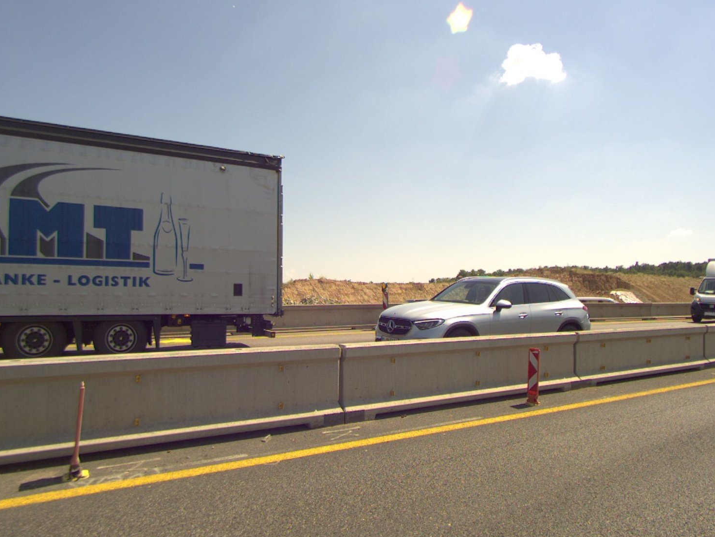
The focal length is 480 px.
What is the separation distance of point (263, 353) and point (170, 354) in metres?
0.88

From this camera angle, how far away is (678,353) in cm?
898

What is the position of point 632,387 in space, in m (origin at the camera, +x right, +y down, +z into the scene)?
(3.96, 1.65, 6.99)

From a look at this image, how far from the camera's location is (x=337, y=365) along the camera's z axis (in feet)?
16.8

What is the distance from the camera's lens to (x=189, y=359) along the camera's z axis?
14.0 ft

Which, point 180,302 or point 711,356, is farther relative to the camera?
point 711,356

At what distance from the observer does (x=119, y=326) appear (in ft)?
28.6

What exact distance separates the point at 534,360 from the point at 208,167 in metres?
6.60

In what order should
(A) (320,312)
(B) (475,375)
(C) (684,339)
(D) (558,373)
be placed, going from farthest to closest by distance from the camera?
(A) (320,312), (C) (684,339), (D) (558,373), (B) (475,375)

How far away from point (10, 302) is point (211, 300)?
320cm

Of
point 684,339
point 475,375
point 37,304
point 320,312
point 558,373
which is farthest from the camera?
point 320,312

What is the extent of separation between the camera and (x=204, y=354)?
4.35 metres

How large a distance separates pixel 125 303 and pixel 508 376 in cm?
649

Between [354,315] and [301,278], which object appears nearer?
[301,278]

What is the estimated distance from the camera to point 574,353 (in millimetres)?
7284

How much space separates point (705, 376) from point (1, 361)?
9.67 metres

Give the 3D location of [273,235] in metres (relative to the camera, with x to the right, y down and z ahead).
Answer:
(-1.70, -0.65, 9.69)

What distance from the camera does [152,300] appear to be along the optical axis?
8617 mm

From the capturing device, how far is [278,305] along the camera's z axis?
9659 mm

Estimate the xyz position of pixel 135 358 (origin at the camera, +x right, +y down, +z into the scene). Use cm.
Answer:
(-192, 74, 407)

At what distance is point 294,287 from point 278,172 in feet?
7.44

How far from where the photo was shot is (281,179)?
981cm

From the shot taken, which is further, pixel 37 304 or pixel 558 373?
pixel 37 304
